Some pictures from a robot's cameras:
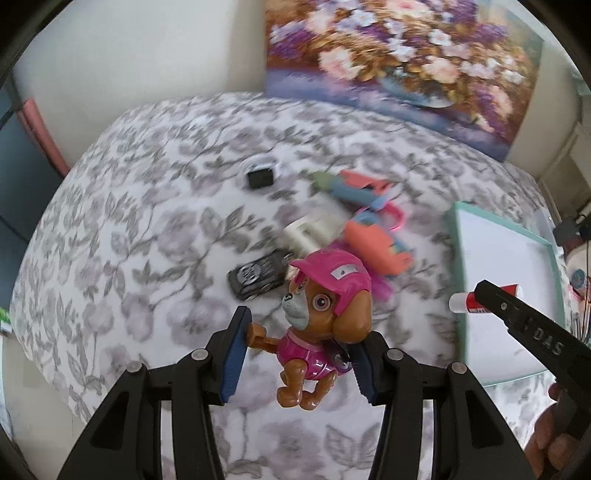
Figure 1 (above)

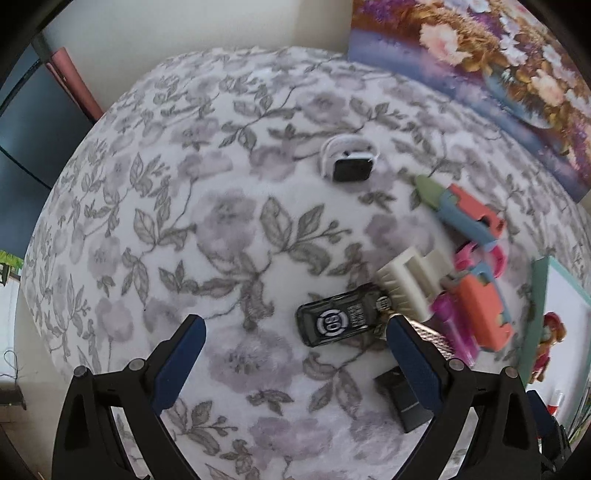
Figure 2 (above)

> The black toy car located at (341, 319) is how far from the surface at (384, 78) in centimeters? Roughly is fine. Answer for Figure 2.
36
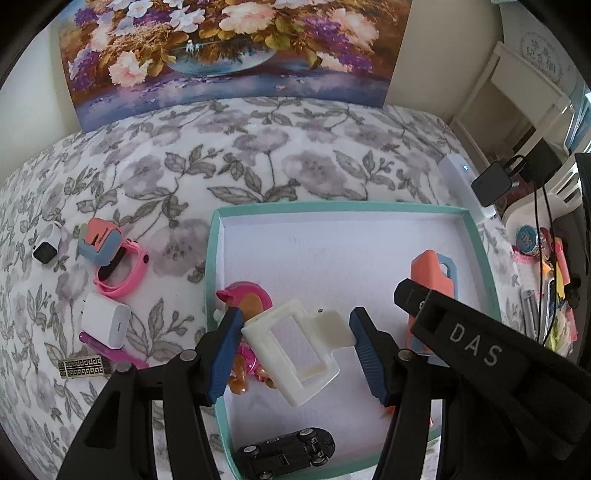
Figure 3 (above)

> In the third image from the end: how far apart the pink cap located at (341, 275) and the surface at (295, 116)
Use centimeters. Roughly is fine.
39
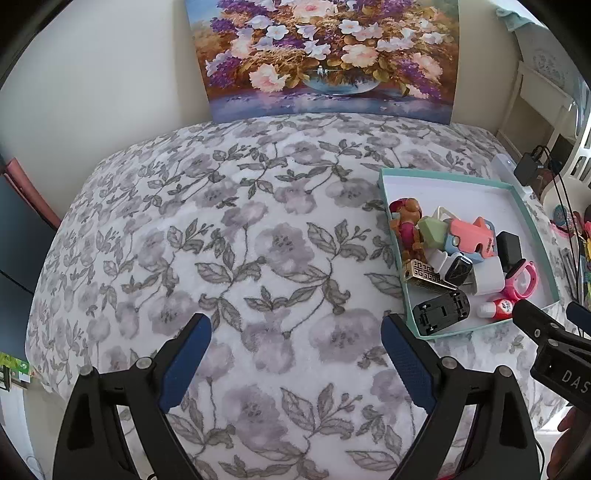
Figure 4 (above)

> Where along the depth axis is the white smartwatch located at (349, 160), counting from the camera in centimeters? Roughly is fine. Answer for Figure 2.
18
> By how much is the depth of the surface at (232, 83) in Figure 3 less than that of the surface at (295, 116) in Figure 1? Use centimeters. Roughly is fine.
9
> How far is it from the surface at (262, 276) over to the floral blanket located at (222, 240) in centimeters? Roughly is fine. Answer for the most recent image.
8
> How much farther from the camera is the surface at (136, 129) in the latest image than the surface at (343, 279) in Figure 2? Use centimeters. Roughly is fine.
33
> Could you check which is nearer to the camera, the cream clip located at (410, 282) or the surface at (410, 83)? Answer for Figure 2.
cream clip located at (410, 282)
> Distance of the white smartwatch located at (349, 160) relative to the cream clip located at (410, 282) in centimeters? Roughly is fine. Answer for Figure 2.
11
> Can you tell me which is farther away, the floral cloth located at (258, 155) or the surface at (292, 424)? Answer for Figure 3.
floral cloth located at (258, 155)
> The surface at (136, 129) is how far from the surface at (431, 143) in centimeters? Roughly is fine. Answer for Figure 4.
82
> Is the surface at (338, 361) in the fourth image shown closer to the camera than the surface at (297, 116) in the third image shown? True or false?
true
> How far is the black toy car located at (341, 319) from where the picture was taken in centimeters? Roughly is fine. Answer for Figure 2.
14
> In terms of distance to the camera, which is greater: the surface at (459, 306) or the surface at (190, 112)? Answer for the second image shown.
surface at (190, 112)
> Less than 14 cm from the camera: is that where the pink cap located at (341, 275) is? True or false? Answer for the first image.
true
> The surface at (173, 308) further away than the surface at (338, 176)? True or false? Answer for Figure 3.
false
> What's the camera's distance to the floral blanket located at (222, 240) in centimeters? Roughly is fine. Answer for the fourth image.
30
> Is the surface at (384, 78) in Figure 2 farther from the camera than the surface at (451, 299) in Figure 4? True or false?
true
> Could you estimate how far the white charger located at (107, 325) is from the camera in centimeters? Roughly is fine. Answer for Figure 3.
14
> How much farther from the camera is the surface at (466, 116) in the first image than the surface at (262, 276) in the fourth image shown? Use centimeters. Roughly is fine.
5
